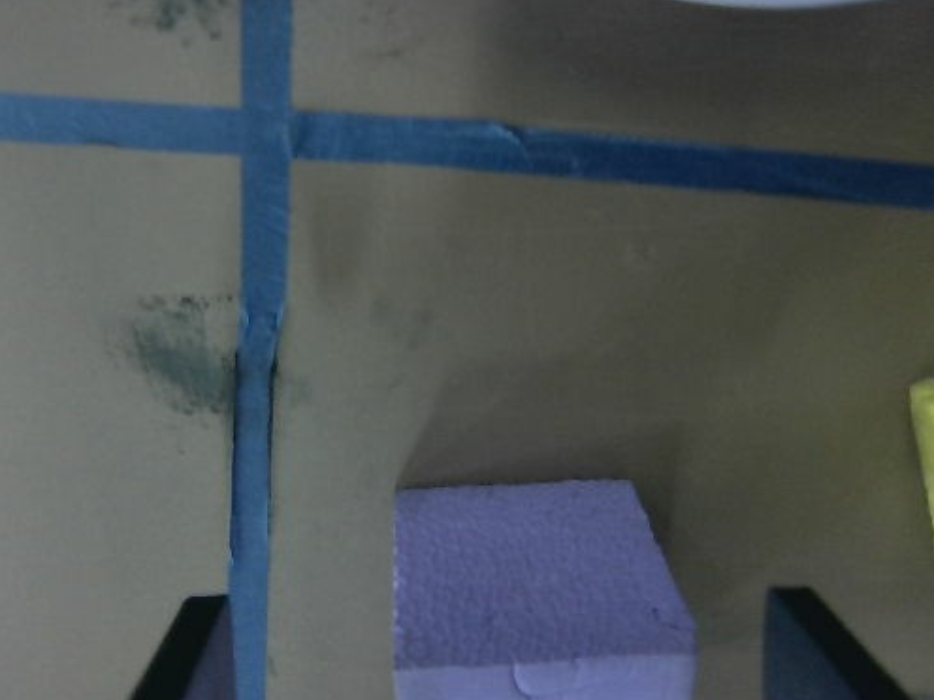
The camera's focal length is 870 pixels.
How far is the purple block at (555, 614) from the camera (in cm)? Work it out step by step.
Real span ≈ 5.7 cm
Edges: (394, 614), (688, 614)
Span in pixels = 688 - 394 = 294 px
Depth = focal length · real span / span in pixels = 870 · 5.7 / 294 = 16.9 cm
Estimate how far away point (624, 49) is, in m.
0.176
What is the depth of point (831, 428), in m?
0.211
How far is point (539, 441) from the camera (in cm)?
21.1
